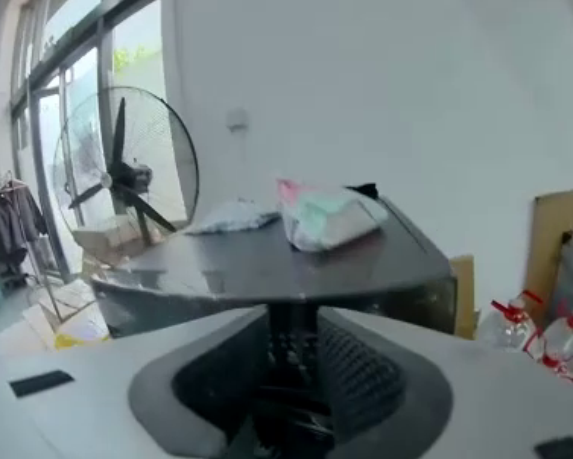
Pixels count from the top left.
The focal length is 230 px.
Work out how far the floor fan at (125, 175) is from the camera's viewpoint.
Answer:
90.6 cm
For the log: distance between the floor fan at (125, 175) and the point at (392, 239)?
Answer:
109.3 cm
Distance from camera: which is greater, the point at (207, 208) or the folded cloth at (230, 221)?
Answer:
the point at (207, 208)
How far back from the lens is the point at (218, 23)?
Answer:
89.3 cm
